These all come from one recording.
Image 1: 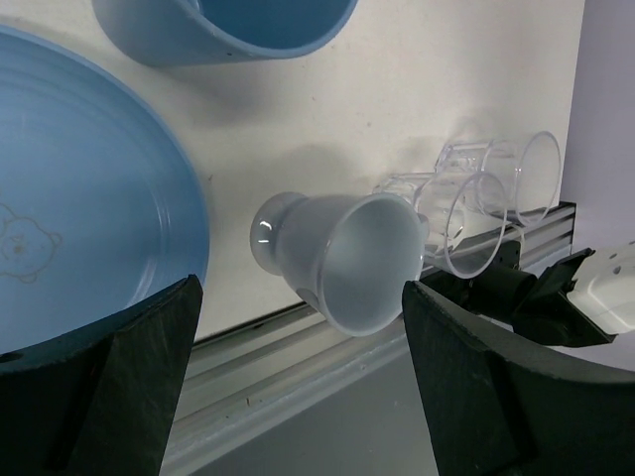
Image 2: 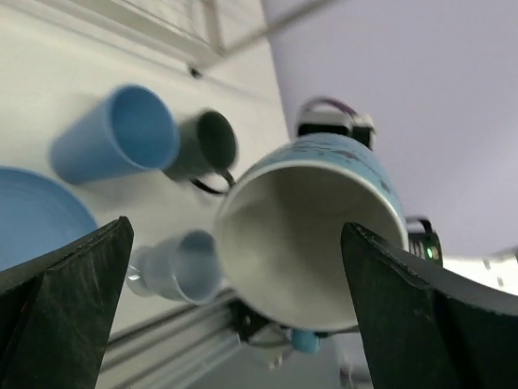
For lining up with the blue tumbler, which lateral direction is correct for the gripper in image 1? left
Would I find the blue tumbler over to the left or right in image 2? left
